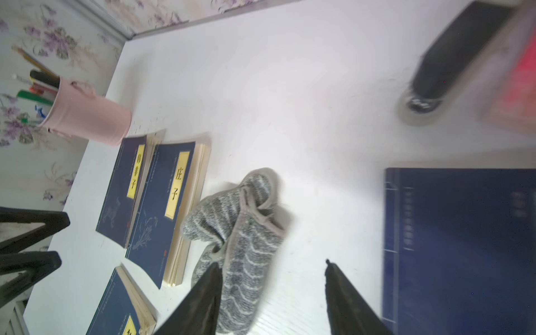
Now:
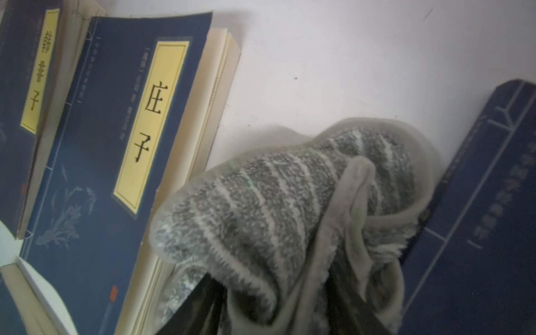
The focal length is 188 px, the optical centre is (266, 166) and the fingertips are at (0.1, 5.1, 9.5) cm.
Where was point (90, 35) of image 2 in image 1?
[155, 152]
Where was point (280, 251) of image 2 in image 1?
[221, 227]
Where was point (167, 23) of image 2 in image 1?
[182, 145]
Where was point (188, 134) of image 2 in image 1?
[190, 185]
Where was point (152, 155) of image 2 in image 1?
[178, 196]
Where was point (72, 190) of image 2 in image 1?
[148, 220]
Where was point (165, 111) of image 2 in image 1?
[182, 178]
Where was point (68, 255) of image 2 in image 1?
[146, 249]
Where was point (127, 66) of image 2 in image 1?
[169, 163]
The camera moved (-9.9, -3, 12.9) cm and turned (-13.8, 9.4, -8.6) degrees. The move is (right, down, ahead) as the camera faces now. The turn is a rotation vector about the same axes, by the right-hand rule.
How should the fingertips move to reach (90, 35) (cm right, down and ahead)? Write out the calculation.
Same point in image 1: (155, 152)
Lens distortion: small, but non-square pixels can throw off triangulation
Depth ≈ 15.0 cm
Right of the camera ≈ -14.1 cm
Down from the camera ≈ -9.8 cm
From the fingertips = (right, down, depth) − fingertips = (-14.1, -9.8, 15.0) − (0.1, 5.1, 9.5) = (-14.2, -14.9, 5.5) cm
Between the fingers? no
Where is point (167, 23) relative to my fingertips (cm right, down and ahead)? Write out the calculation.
Same point in image 1: (182, 145)
Lens distortion: small, but non-square pixels can throw off triangulation
Depth ≈ 12.4 cm
Right of the camera ≈ -6.6 cm
Down from the camera ≈ -8.9 cm
From the fingertips = (right, down, depth) − fingertips = (-6.6, -8.9, 12.4) − (0.1, 5.1, 9.5) = (-6.7, -14.0, 2.9) cm
Between the fingers? no
